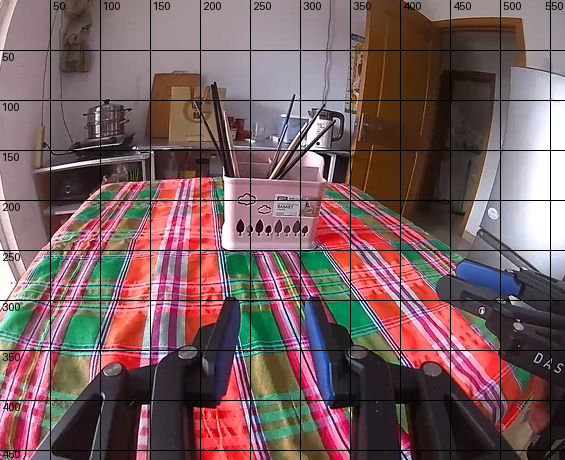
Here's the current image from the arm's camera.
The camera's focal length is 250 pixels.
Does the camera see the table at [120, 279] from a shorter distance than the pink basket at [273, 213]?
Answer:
Yes.
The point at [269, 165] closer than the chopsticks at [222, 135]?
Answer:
No.
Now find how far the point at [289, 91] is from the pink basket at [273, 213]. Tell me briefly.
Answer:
Best guess: 61.0 in.
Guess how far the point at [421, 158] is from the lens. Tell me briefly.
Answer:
I'd estimate 68.6 in.
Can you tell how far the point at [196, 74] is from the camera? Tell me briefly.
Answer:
Estimated at 52.5 in.
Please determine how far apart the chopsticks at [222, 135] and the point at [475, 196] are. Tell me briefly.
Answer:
I get 119.9 in.
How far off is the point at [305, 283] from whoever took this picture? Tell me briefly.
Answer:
Approximately 12.5 in.
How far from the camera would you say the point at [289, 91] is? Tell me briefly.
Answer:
Close to 62.5 in.
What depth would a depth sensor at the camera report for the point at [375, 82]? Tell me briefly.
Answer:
The camera is 50.6 in from the point at [375, 82].
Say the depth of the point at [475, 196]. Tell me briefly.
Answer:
The depth is 89.8 in.
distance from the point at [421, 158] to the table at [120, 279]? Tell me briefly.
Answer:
Around 81.3 in.
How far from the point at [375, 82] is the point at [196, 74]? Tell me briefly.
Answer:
It comes to 44.0 in.
